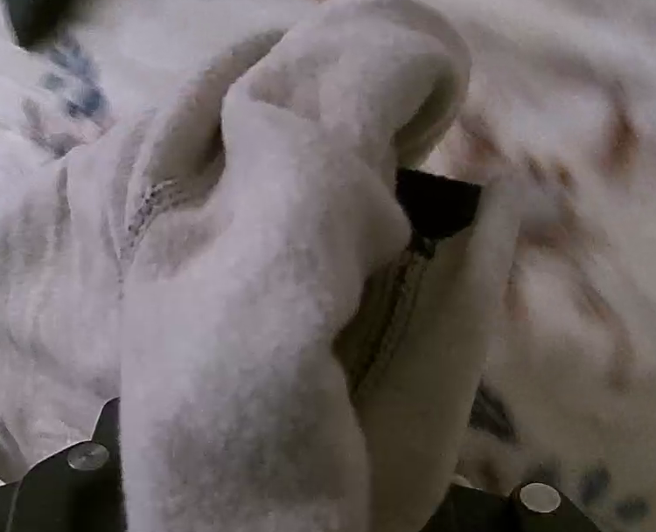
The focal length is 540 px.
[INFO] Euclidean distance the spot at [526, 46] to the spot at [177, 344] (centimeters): 18.5
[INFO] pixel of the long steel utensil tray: long steel utensil tray not visible
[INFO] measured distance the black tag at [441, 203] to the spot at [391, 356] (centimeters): 2.7
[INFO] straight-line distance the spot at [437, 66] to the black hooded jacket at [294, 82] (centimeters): no black hooded jacket in this image
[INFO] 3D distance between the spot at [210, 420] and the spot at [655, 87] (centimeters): 18.9
